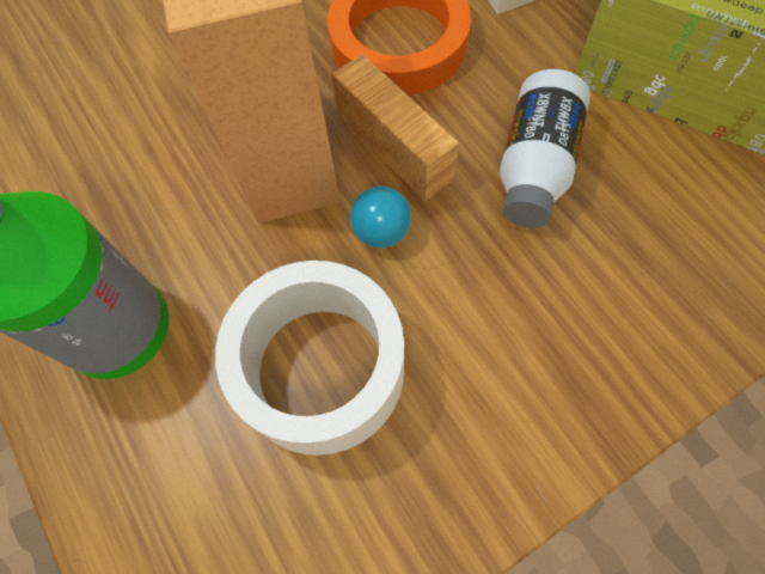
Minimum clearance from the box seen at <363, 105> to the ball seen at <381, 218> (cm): 1.8 centimetres
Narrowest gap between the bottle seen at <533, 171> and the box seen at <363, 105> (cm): 2.9 centimetres
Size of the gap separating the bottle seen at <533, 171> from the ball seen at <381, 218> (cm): 5.8 centimetres
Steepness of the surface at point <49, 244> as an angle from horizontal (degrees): 55°
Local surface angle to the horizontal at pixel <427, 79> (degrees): 90°
